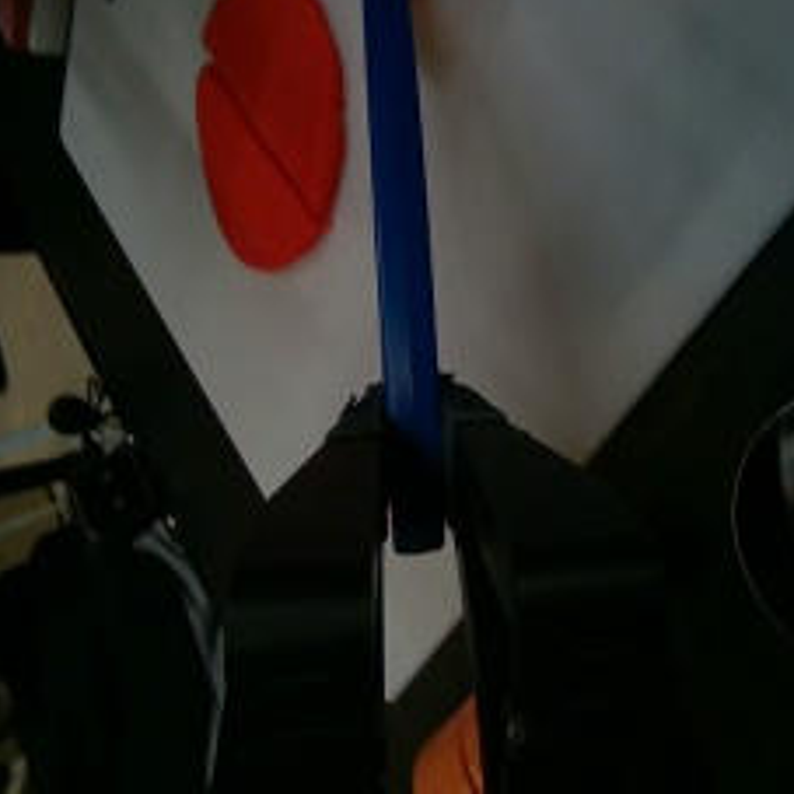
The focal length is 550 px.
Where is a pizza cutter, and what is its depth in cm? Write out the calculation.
Pixel: (397, 215)
Edges: (375, 227), (427, 225)
Apparent span = √((427 − 375)² + (227 − 225)²) = 52 px
Real span ≈ 1.2 cm
Depth = focal length × real span / apparent span = 550 × 1.2 / 52 = 12.7 cm
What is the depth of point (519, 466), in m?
0.096
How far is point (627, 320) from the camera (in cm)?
18.0
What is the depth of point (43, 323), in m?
1.954
